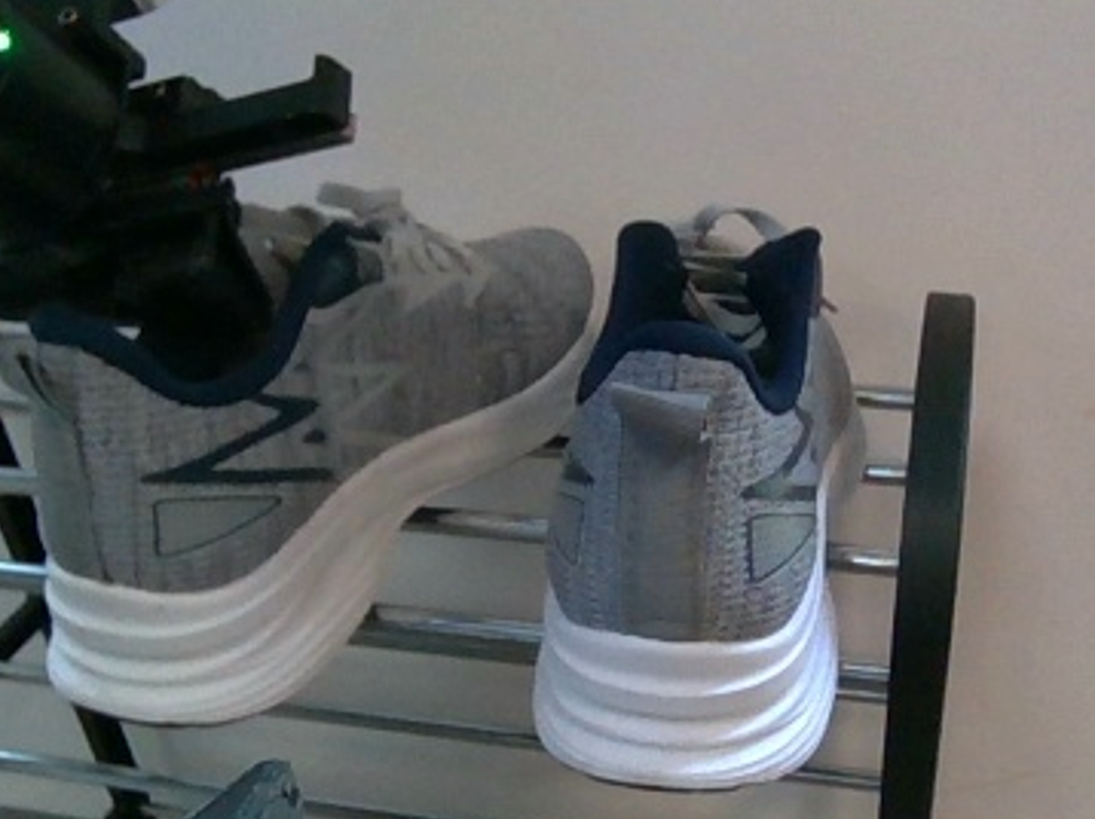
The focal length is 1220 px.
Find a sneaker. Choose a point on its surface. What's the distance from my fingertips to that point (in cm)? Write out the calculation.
Where the fingertips would meet: at (803, 804), depth ≈ 10.0 cm
Sneaker: at (221, 514), depth ≈ 32.6 cm
Ahead = object depth - fingertip depth = 32.6 - 10.0 = 22.6 cm
Right of the fingertips ≈ -13.8 cm
Down from the fingertips ≈ -2.7 cm
Straight-line distance = √(ahead² + right² + down²) = √(22.6² + (-13.8)² + (-2.7)²) = 26.6 cm
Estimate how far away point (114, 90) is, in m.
0.292
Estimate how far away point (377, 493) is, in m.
0.345
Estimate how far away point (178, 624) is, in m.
0.327
